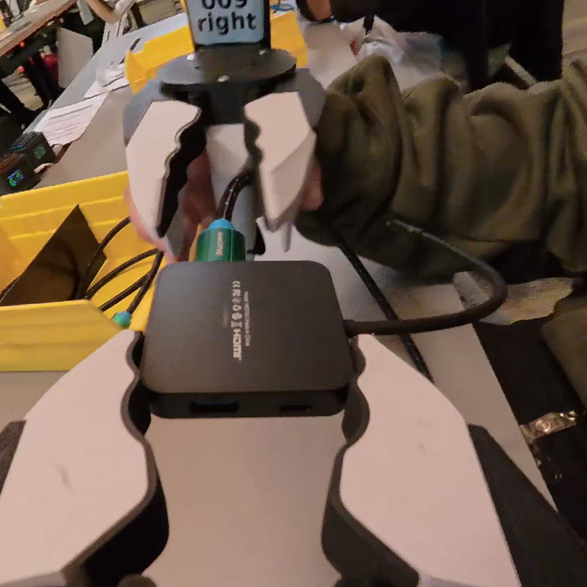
**Question:** Can you tell how far the olive sleeve at pixel (499,177) is from the camera?
1: 21.5 cm 2: 53.7 cm 3: 13.6 cm 4: 34.0 cm
**Answer:** 4

**Question:** How far is the point at (103,206) from me, looking through this camera?
1: 27.6 cm 2: 49.2 cm
**Answer:** 2

**Question:** What's the depth of the green HDMI plug at pixel (219,246) in this frame?
1: 30.3 cm 2: 8.4 cm 3: 16.0 cm 4: 4.4 cm
**Answer:** 3

**Question:** What's the camera's distance to the flat black HDMI switch at pixel (242,319)?
1: 12.5 cm 2: 26.2 cm 3: 55.0 cm 4: 6.0 cm
**Answer:** 1

